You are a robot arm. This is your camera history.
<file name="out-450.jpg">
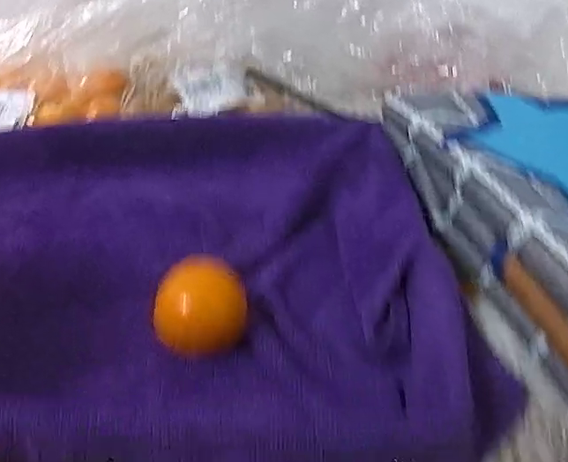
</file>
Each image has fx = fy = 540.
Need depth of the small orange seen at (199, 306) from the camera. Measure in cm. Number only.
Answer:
18.6
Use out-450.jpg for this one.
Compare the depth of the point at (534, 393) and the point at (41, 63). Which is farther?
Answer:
point at (41, 63)
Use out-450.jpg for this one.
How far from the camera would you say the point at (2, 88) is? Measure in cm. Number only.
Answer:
37.8
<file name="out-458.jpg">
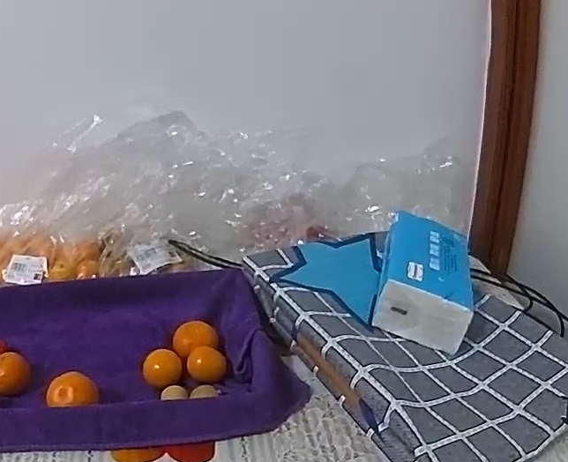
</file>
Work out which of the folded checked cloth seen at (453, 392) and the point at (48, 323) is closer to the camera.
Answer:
folded checked cloth seen at (453, 392)
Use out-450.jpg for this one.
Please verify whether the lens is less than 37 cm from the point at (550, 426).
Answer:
yes
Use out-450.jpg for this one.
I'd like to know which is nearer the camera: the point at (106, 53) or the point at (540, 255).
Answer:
point at (540, 255)
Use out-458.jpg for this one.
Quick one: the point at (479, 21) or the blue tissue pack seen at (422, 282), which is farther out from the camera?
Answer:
point at (479, 21)
